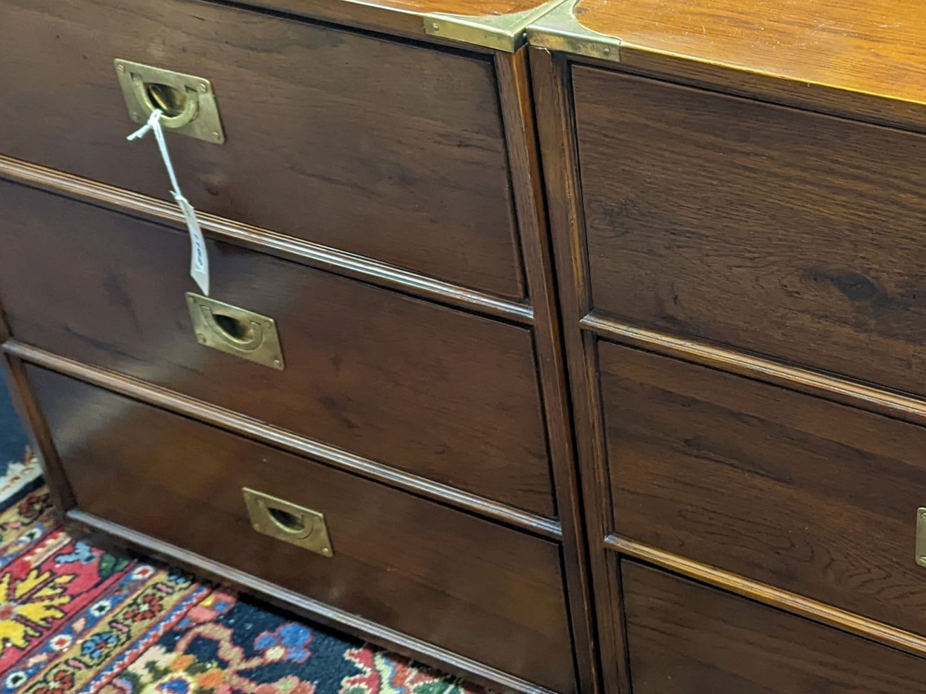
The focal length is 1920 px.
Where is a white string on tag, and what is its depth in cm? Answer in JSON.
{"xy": [179, 197], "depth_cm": 135.9}
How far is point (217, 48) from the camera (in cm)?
127.3
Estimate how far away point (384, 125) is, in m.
1.241
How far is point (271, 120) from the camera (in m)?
1.287
